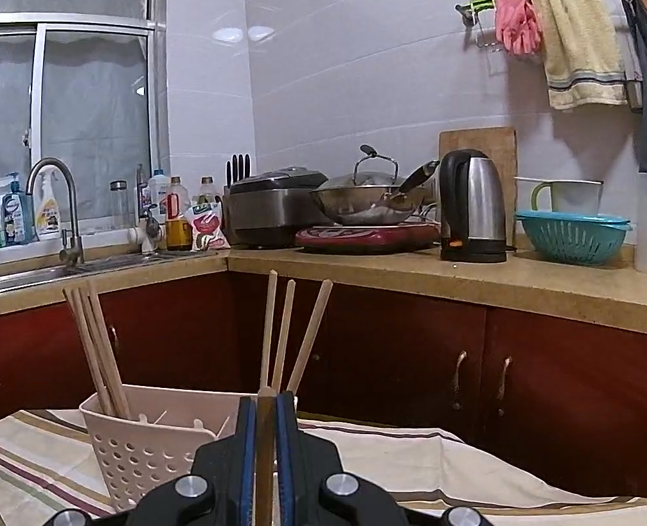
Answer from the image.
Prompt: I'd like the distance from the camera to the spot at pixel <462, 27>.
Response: ~1.04 m.

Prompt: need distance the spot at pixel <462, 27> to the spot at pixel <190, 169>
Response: ~1.20 m.

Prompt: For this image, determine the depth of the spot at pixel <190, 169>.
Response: ~1.57 m.

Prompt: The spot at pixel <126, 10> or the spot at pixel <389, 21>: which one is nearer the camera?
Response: The spot at pixel <389, 21>.

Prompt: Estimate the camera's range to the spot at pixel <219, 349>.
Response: ~1.05 m.

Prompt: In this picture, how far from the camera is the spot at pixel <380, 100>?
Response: ~1.32 m.

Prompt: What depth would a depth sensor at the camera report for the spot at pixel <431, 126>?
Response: ~1.20 m.

